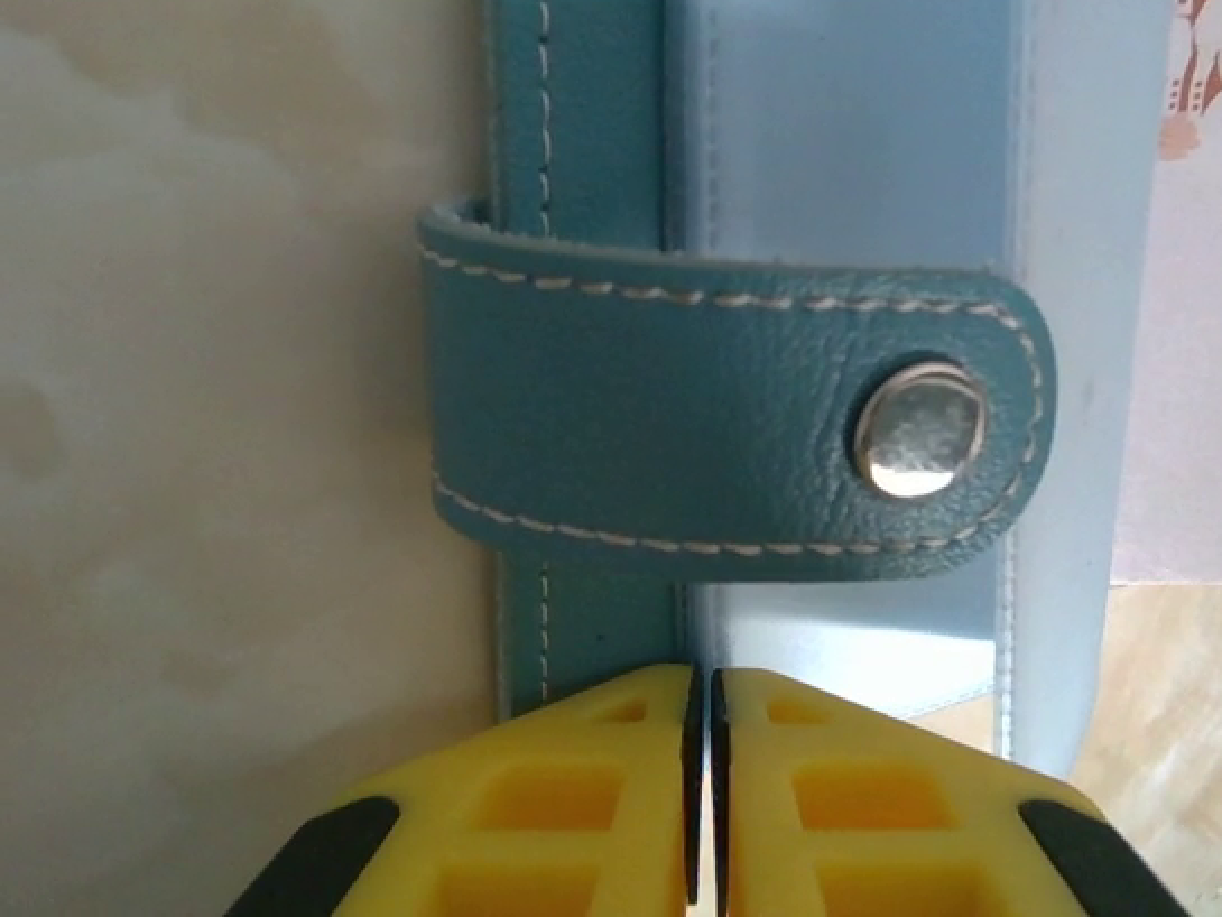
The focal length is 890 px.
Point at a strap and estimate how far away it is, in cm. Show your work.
Pixel: (644, 411)
Edges: (430, 378), (1047, 454)
Size in pixels = √((1047 - 430)² + (454 - 378)²) = 622 px
Real size ≈ 4.5 cm
Distance from the camera = focal length · real size / size in pixels = 890 · 4.5 / 622 = 6.4 cm
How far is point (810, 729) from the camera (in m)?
0.07
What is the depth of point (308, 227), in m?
0.07
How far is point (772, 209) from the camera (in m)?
0.07
